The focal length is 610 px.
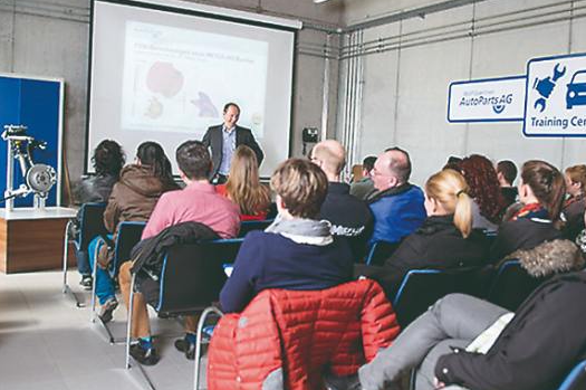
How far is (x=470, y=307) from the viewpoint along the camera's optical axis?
1994mm

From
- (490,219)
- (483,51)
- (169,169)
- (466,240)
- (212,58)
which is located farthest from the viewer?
(212,58)

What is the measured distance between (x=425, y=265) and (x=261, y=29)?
7.01m

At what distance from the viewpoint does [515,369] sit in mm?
1468

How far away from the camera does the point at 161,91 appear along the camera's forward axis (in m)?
8.21

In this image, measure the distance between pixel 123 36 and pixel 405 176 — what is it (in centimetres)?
556

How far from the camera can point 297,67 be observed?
30.6 feet

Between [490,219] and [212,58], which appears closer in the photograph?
[490,219]

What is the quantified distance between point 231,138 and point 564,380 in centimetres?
633

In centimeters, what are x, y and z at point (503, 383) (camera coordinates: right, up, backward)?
(53, -47, -149)

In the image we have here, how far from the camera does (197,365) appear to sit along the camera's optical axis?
2.61m

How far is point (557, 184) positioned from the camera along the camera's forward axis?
112 inches

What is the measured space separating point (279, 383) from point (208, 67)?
23.0 ft

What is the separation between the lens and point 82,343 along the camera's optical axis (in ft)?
12.5

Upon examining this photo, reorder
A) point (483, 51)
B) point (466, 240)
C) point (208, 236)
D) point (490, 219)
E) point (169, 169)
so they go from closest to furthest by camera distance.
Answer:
point (466, 240) < point (208, 236) < point (490, 219) < point (169, 169) < point (483, 51)

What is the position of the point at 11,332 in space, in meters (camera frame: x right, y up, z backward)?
(-1.74, -0.86, -3.96)

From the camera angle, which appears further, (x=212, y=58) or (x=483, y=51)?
(x=212, y=58)

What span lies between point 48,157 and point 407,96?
4.64 meters

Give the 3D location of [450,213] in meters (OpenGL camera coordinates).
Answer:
(0.65, -0.08, -2.51)

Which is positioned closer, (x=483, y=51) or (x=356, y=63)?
(x=483, y=51)

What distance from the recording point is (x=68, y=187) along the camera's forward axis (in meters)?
7.68

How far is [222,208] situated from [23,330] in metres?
1.78

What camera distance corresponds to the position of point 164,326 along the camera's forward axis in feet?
13.9
